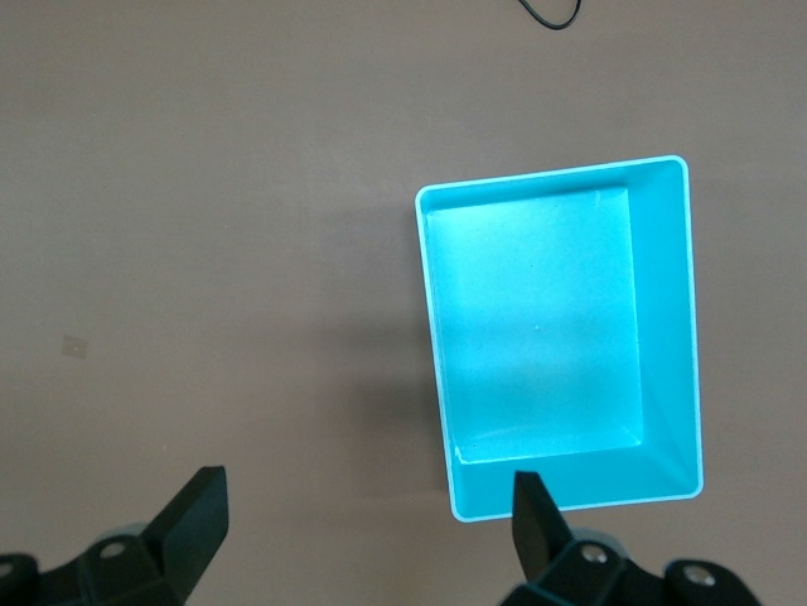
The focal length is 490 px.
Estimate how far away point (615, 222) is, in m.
0.53
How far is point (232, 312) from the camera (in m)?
0.55
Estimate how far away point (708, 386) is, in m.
0.55
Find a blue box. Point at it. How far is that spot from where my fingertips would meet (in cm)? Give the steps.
Where the fingertips would meet: pixel (374, 482), depth ≈ 16.4 cm
Blue box: pixel (675, 330), depth ≈ 47.2 cm
Ahead = object depth − fingertip depth = 47.2 − 16.4 = 30.8 cm
Right of the fingertips ≈ 27.3 cm
Down from the fingertips ≈ -3.5 cm
Distance = √(ahead² + right² + down²) = √(30.8² + 27.3² + (-3.5)²) = 41.3 cm
